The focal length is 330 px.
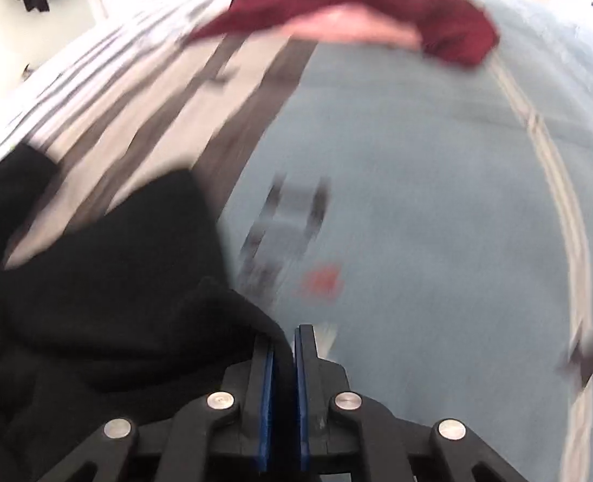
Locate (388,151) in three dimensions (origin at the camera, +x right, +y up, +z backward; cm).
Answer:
(6.9, 6.6, -23.6)

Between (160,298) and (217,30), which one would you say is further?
(217,30)

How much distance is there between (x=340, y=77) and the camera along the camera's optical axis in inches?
12.36

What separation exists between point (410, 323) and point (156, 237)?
15.4cm

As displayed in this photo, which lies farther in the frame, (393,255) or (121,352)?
(393,255)

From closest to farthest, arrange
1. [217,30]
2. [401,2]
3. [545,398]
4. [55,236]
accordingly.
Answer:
[545,398], [55,236], [401,2], [217,30]

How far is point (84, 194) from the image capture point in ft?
0.840

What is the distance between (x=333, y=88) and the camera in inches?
11.82

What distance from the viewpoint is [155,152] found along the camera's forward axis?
0.272 meters

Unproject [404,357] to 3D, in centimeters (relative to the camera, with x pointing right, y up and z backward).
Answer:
(5.3, -5.6, -15.0)

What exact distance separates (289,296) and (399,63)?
301 mm

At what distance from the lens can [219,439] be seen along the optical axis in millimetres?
64

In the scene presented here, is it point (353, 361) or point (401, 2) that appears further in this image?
point (401, 2)

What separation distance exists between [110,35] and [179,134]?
718mm

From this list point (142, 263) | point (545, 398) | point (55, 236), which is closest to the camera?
point (545, 398)

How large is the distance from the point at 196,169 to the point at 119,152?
10.7cm

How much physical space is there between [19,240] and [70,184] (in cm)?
7.6

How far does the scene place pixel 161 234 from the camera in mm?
193

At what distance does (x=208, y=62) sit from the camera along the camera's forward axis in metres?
0.381

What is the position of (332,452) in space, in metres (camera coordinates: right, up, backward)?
(0.008, -0.046, -0.061)

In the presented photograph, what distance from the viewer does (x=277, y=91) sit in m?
0.305

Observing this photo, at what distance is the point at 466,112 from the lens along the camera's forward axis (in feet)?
0.858

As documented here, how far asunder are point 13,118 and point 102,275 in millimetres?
627
